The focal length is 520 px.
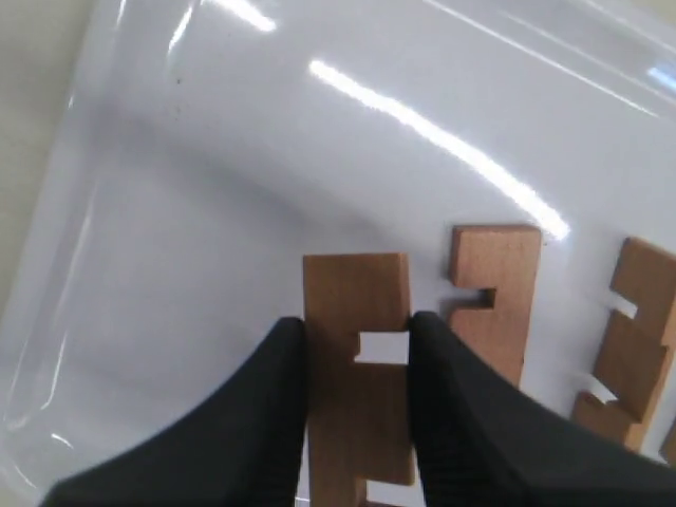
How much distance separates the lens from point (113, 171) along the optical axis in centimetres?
13.4

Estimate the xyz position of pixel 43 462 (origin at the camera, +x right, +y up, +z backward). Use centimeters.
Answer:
(-8.5, -6.7, -15.3)

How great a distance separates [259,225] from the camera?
14.4 centimetres

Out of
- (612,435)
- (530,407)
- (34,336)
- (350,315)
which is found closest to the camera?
(530,407)

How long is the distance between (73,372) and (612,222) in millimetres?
166

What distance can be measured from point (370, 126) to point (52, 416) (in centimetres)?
12.2

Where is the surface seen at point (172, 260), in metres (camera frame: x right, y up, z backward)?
(-0.045, -0.007, -0.143)

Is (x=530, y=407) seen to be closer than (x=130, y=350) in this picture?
Yes

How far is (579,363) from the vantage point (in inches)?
6.97

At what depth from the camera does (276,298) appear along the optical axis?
0.496 ft

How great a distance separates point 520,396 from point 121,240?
0.347 ft

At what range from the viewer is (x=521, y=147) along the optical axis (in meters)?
0.151

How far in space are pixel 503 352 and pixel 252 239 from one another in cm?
8.5

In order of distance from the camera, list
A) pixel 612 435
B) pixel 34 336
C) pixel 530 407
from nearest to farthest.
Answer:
pixel 530 407
pixel 34 336
pixel 612 435

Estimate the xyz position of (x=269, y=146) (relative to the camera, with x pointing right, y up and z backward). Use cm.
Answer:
(-1.8, 2.3, -13.9)

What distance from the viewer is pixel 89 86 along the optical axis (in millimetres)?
127

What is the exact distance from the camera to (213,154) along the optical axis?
0.449 feet

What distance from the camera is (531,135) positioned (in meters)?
0.151

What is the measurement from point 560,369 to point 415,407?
0.091 metres

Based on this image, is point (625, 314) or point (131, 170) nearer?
point (131, 170)

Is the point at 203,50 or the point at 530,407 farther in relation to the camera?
the point at 203,50

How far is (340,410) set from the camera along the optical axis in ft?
0.378

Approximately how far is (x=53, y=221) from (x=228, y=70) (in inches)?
2.32
